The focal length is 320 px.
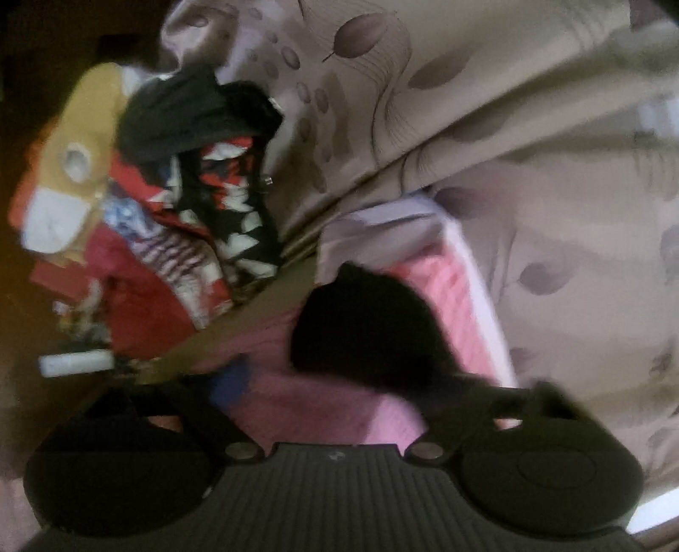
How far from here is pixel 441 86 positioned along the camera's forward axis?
0.255 meters

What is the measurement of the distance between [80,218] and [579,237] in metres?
0.660

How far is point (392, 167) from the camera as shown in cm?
33.0

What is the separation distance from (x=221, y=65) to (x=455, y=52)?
12.51 inches

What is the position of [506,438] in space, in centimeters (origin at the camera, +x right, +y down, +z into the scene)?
(3.9, 3.6, 5.8)

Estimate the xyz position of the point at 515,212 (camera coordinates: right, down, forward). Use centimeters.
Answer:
(22.2, -8.7, 33.5)

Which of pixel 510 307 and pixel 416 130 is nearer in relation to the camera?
pixel 416 130

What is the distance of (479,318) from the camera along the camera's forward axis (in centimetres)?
33.9

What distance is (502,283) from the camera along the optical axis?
0.416m

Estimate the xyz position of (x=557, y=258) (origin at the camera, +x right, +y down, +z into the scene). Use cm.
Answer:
(30.8, -3.4, 35.7)

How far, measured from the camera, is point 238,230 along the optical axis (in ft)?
1.458

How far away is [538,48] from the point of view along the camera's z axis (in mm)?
184

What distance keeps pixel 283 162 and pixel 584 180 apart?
0.397 meters

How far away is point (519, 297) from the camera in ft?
1.356

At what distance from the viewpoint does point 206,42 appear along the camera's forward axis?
0.314 m

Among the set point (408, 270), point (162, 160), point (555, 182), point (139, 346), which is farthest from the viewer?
point (139, 346)

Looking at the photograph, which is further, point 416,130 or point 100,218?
point 100,218

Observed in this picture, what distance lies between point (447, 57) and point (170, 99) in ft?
1.062

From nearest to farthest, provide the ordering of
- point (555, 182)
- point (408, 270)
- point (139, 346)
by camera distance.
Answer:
point (408, 270) < point (555, 182) < point (139, 346)

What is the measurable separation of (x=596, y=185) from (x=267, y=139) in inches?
17.03

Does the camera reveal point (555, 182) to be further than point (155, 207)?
No

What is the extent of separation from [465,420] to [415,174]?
11.88 inches

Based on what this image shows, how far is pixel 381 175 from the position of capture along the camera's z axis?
0.338m
